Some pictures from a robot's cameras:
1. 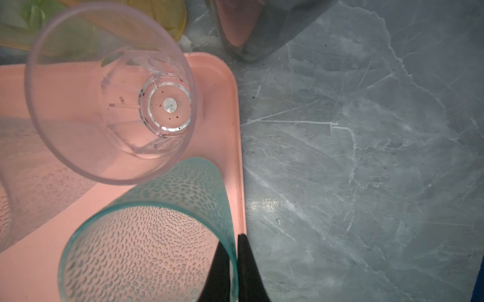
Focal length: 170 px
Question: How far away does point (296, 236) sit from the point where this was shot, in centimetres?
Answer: 21.0

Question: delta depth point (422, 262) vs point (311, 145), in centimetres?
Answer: 3.3

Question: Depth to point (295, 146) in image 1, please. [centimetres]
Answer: 18.9

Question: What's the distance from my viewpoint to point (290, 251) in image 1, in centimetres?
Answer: 21.3

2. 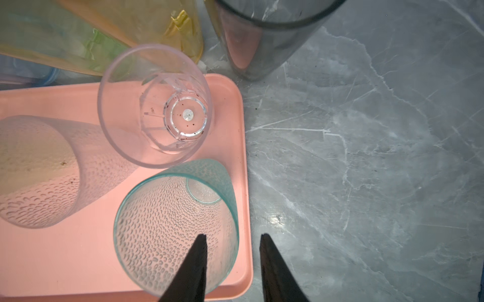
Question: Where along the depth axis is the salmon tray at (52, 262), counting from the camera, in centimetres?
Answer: 23.4

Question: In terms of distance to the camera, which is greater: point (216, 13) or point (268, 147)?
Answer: point (268, 147)

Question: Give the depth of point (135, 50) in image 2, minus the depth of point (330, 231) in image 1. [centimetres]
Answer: -9.0

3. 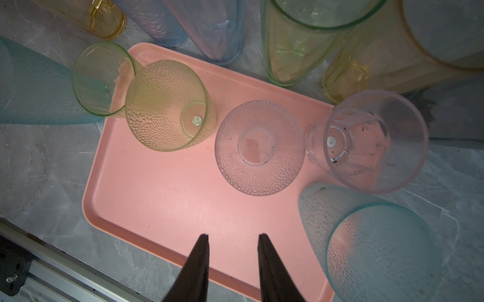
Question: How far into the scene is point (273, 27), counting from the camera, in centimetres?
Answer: 12.3

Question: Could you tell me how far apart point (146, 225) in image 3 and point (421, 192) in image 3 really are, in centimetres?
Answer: 39.4

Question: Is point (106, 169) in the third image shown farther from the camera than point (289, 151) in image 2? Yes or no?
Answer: yes

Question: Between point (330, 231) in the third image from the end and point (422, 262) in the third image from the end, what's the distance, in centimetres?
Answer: 13.7

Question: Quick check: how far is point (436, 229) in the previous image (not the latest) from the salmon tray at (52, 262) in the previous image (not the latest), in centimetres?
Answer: 52.2

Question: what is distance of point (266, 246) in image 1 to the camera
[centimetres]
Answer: 21.1

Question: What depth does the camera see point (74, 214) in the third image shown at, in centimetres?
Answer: 27.4

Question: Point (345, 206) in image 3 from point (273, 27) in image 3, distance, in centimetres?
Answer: 13.7

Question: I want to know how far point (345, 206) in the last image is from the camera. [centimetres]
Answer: 13.0

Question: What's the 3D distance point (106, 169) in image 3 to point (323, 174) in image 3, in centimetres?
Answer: 32.5

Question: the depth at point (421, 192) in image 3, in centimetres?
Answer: 22.9

